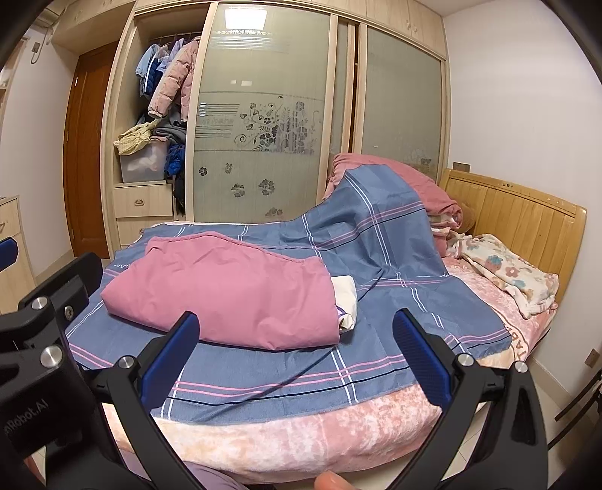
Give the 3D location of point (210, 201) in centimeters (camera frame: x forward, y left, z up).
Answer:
(122.9, 49.0, 25.2)

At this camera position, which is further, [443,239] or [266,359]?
[443,239]

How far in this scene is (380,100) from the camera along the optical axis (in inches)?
48.04

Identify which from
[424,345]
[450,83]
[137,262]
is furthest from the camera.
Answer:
[450,83]

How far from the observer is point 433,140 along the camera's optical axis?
1412 mm

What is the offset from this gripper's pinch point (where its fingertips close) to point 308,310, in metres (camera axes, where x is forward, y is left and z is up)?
(0.330, -0.021, -0.093)

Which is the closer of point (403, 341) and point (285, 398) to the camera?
point (403, 341)

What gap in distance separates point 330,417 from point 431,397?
0.31 m

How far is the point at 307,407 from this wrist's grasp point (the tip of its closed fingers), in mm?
284

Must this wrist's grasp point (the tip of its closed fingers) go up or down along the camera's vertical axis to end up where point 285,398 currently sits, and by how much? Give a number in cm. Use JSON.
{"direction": "down", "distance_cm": 20.8}

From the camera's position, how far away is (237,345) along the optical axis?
0.40 meters

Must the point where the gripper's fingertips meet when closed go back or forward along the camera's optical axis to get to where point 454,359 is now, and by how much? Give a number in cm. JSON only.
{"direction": "back", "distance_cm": 6.5}

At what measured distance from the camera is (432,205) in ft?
2.90

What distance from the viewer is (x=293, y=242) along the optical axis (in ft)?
3.25

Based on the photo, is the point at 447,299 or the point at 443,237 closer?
the point at 447,299

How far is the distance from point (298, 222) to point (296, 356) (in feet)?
2.65

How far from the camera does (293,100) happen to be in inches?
44.24

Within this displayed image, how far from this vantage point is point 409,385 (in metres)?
0.34

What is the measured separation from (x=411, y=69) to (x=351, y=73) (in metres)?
0.53

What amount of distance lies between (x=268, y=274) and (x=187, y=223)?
804 mm

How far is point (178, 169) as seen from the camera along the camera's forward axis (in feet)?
3.74

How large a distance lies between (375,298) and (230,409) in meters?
0.49

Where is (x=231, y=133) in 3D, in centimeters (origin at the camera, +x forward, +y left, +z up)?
(112.2, 36.2, 61.2)

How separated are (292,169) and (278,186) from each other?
0.13 metres

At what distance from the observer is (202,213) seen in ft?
4.06

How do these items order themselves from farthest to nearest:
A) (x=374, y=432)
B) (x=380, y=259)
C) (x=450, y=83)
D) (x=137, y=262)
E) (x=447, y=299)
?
(x=450, y=83)
(x=380, y=259)
(x=447, y=299)
(x=137, y=262)
(x=374, y=432)

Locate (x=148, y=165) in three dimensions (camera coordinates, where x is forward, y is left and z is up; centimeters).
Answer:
(112.8, 90.5, 48.8)
